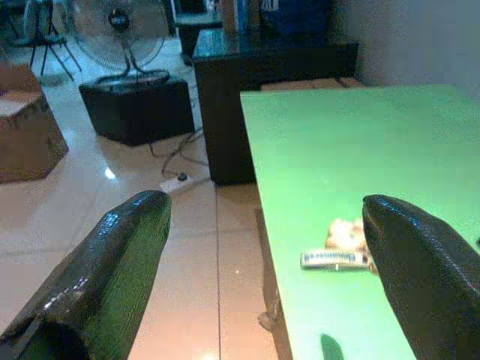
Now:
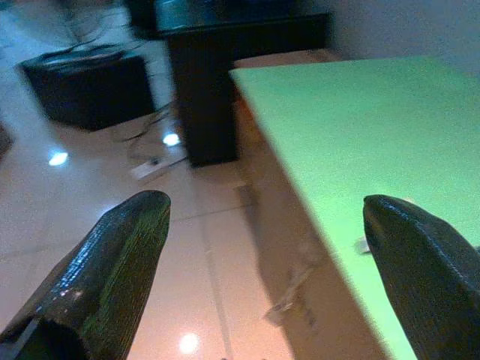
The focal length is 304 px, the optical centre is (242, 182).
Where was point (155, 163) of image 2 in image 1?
[184, 178]
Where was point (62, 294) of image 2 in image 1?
on the gripper
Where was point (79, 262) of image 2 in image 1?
on the gripper
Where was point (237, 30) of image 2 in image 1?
[263, 57]
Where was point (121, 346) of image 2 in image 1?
on the gripper
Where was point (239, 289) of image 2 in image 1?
[244, 310]
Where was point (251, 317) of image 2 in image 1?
[251, 339]
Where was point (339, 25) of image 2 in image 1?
[365, 53]
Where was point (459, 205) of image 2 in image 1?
hidden
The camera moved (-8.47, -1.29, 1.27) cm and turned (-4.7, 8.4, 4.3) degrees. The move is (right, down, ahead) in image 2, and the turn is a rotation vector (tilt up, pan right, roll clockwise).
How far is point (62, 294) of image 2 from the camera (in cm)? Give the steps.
In image 1: it moves with the camera, so can't triangulate
Estimated depth ≈ 5.7 cm
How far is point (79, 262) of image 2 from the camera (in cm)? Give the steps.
In image 1: it moves with the camera, so can't triangulate
Estimated depth ≈ 6.3 cm
